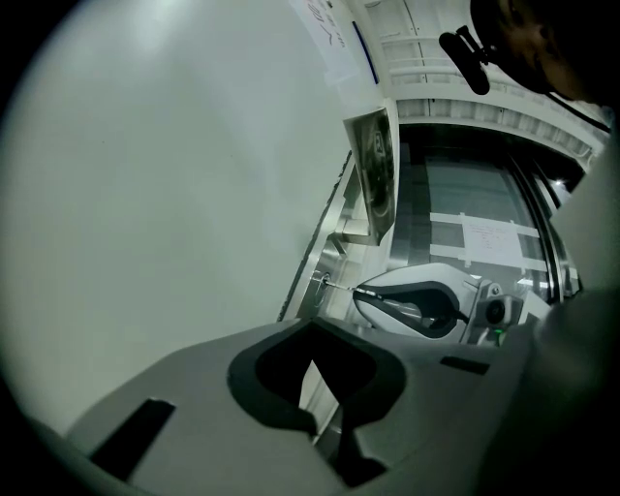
(1) The key at (x=365, y=292) is how far from the camera? No need to be exact. Answer in a sentence.
Solution: That's 12 centimeters.
(2) Guess how far the lock cylinder at (x=318, y=281) is from the lens. No need to be exact. Answer in a sentence.
Solution: It's 14 centimeters away.
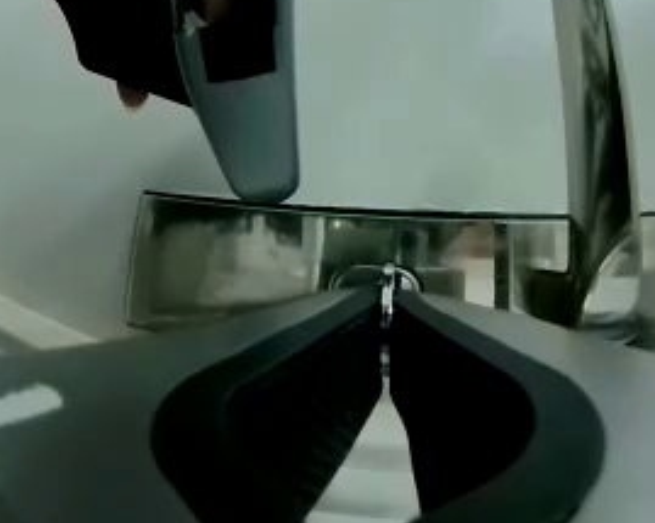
(3) The brushed-metal lever handle at (x=592, y=132) is how far from the camera? No need to be exact. Answer in a sentence.
Solution: That's 9 centimeters.
(4) Guess how far the spot at (x=200, y=302) is from the lens. No need to be exact. Answer in a sentence.
Solution: It's 19 centimeters away.
